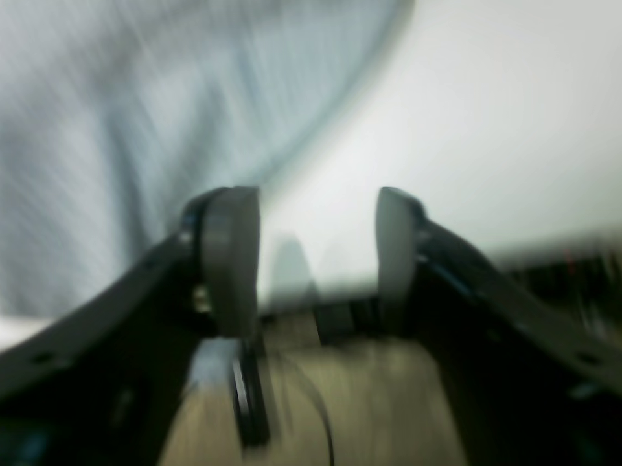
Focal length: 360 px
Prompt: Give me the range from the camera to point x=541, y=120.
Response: approx. 17.5 cm

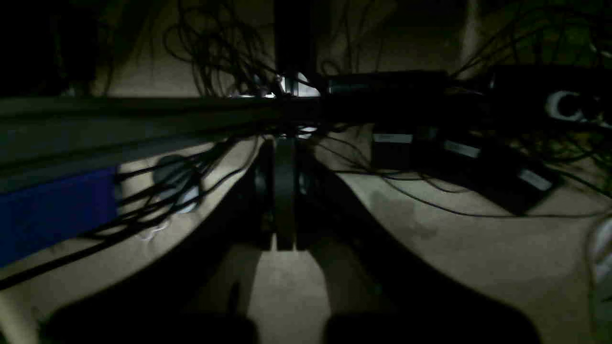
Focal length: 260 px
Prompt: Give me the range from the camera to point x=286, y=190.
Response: approx. 9.0 cm

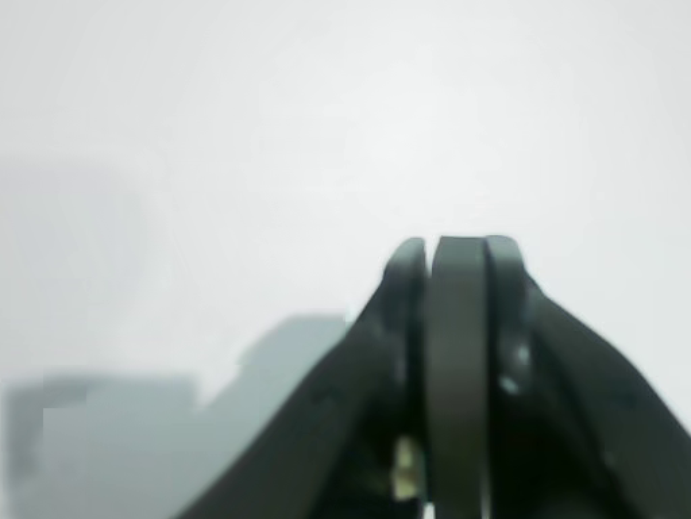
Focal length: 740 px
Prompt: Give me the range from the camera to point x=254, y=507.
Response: approx. 7.0 cm

